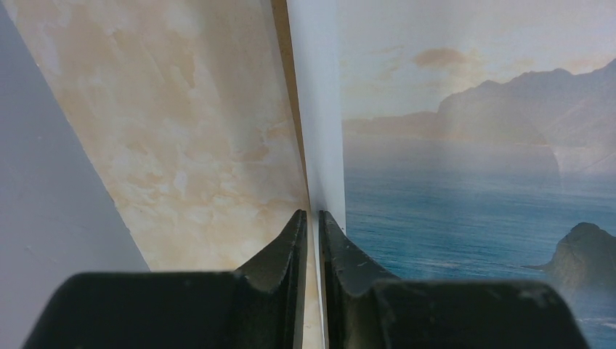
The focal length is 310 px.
**Question:** Can you see whether the point at (290, 83) or the point at (84, 302) is farther from the camera?
**Answer:** point at (290, 83)

**Question:** Distance from the point at (16, 108) to the point at (290, 83) in mm? Roughly is fine. Number only.
**Answer:** 157

**Question:** nearer the camera? the point at (360, 146) or the point at (10, 155)
**Answer:** point at (360, 146)

**Question:** Next: the point at (406, 155) or the point at (16, 108), which is closer to the camera?
**Answer:** point at (406, 155)

**Question:** Tell me the distance from the viewpoint to the point at (582, 269). (Unit: mm) Roughly is fine. Number only.
**Answer:** 132

**Question:** Could you work out the distance between the point at (406, 155) and the point at (360, 146) in mm? Roughly is fine. Number only.
**Answer:** 19

